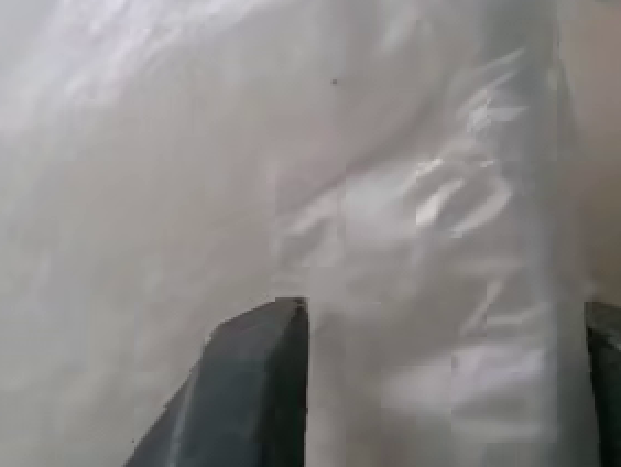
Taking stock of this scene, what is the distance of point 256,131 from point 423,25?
26 millimetres

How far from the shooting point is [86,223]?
0.122 metres

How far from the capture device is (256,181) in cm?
11.5

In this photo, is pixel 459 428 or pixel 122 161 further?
pixel 122 161

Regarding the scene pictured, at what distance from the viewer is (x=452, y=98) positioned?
10.4 centimetres

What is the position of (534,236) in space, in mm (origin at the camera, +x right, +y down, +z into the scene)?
(23, 0, 91)

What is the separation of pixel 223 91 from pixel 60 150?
0.085ft

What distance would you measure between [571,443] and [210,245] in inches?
2.15

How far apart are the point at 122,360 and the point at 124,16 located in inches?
2.00

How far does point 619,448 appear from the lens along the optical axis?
0.251 ft

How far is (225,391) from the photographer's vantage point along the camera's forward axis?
0.075 metres

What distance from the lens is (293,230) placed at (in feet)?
0.364

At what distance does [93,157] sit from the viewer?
0.124m

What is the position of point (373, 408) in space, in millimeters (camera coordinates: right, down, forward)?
(7, 20, 96)

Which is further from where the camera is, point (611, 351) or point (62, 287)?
point (62, 287)

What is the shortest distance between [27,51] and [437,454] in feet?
0.289

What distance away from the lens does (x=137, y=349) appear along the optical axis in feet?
0.375

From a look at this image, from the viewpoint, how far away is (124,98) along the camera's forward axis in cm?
12.5

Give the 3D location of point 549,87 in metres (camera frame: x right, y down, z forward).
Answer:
(0.027, -0.017, 0.099)

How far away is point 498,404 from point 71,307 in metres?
0.061
